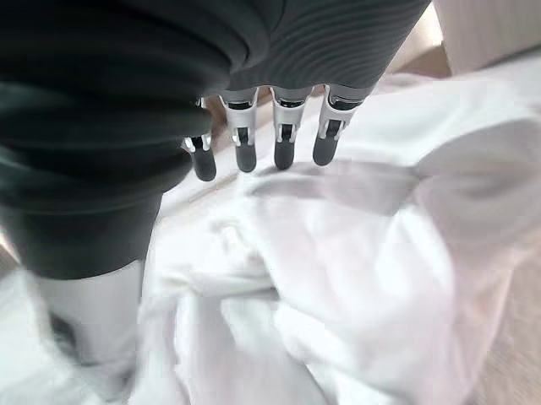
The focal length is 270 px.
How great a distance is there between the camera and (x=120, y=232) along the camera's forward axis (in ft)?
0.199

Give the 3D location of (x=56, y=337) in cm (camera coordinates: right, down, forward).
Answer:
(-5.1, 3.1, 6.6)

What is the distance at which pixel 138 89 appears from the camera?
1.96 inches

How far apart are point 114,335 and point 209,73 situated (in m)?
0.072

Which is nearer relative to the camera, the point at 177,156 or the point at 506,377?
the point at 177,156

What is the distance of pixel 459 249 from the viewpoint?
0.490ft

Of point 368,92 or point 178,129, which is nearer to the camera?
point 178,129

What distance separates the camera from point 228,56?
63 mm

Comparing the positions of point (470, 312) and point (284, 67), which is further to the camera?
point (470, 312)

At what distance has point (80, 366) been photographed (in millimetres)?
71

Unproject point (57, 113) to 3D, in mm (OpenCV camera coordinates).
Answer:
(-34, -18, 45)

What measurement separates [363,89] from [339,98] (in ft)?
0.041

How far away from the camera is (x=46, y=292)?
2.40 inches

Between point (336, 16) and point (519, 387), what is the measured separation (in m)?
0.151

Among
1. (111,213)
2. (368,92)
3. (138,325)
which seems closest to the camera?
(111,213)

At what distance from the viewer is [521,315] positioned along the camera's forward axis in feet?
0.405

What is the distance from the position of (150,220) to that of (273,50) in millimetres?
62

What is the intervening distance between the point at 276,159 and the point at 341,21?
96 mm

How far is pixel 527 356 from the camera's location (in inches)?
4.31

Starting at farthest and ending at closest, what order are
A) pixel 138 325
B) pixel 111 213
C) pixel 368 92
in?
pixel 368 92, pixel 138 325, pixel 111 213

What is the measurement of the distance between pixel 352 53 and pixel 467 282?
5.18 inches

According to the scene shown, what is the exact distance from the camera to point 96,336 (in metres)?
0.069

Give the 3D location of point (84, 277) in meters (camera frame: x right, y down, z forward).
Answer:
(-0.040, 0.014, 0.061)
